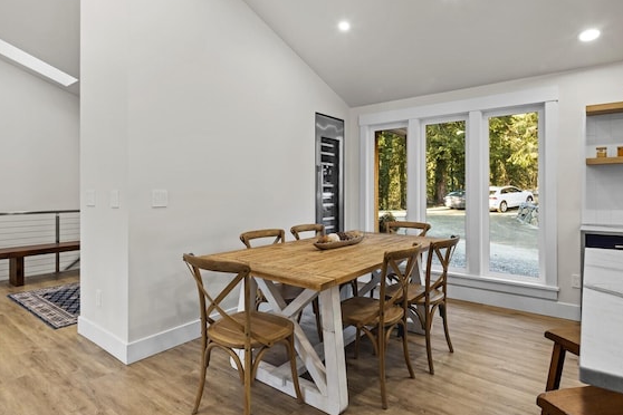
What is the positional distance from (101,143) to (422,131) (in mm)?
3448

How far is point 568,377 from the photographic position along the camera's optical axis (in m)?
2.36

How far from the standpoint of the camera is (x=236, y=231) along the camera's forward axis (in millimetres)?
3390

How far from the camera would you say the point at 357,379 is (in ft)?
7.71

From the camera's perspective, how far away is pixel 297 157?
4.16 meters

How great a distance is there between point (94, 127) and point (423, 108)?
3.43 meters

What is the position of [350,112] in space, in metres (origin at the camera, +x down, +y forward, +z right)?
(-1.30, 4.99, 0.52)

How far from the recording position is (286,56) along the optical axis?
3990 mm

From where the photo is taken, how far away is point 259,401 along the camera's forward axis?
211 cm

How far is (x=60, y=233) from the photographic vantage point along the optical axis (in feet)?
19.5

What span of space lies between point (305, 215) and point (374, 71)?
1809 millimetres

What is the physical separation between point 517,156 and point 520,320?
66.0 inches

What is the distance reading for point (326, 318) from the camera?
1967mm

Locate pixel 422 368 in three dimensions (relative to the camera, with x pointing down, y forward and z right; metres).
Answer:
(1.11, 2.48, 0.76)

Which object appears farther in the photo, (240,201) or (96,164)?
(240,201)

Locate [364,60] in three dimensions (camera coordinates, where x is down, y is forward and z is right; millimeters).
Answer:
(-1595, 3990, 576)

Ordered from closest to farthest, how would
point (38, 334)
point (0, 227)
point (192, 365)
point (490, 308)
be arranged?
point (192, 365) → point (38, 334) → point (490, 308) → point (0, 227)

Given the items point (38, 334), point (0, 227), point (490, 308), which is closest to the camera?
point (38, 334)

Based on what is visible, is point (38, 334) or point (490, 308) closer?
point (38, 334)

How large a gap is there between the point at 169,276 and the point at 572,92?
157 inches

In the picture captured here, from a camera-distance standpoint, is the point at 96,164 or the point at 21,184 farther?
the point at 21,184

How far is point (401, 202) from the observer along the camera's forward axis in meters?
4.71

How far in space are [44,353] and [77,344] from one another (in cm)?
22
